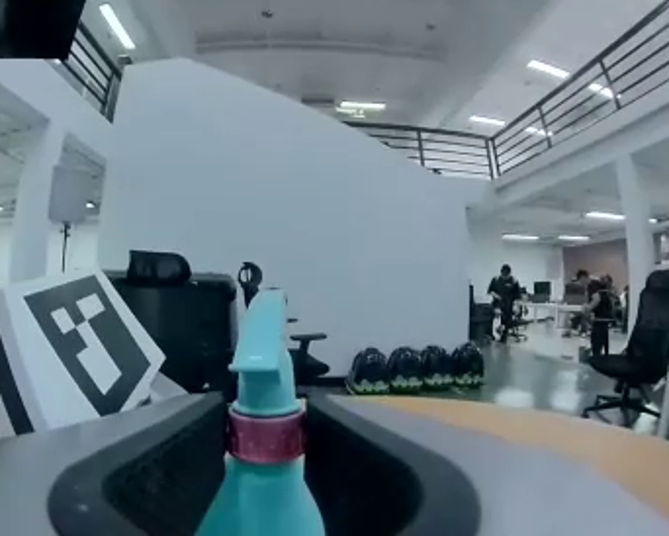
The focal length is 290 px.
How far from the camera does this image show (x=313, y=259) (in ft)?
8.990

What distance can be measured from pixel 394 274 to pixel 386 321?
0.458 metres

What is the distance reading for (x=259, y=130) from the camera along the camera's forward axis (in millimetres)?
2714

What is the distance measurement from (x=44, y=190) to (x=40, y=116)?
0.678 metres

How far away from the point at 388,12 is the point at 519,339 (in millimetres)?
6266

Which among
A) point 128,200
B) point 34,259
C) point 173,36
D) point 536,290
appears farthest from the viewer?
point 536,290

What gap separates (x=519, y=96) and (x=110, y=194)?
7.403 meters

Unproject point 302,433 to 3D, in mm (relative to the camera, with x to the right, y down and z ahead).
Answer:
(-10, 61, 101)

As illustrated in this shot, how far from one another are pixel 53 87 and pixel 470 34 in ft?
19.865

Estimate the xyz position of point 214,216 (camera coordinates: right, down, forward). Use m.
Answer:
(-1.108, -0.487, 2.549)

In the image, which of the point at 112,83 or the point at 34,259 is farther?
the point at 112,83

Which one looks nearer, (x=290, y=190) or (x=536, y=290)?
(x=290, y=190)

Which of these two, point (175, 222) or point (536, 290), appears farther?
point (536, 290)

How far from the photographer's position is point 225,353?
1.851 meters

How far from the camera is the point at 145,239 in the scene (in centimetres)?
239.7

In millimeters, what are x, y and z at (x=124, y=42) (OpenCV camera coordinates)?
(-3050, -3547, 3038)

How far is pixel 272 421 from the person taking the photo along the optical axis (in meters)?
0.097

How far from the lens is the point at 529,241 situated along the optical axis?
5.875m

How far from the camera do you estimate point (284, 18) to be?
3923 mm

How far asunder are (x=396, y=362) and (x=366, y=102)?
17.956 feet

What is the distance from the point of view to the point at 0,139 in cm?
180.4

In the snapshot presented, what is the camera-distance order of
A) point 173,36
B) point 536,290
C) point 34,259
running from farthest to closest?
point 536,290 > point 173,36 > point 34,259

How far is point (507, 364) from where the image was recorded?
148.55 inches
